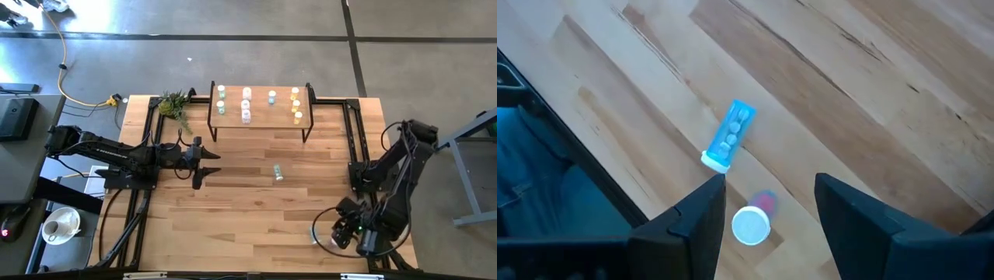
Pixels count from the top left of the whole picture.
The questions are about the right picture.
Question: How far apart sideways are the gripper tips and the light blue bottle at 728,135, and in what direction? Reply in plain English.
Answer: Centering the tool tip on the light blue bottle at 728,135 calls for a sideways translation of 3.1cm left.

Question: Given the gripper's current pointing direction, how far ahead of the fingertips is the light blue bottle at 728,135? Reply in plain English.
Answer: Ignoring sideways offset, the light blue bottle at 728,135 is ahead of the fingertips along the approach axis by 12.5cm.

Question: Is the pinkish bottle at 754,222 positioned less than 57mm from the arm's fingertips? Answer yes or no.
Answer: no

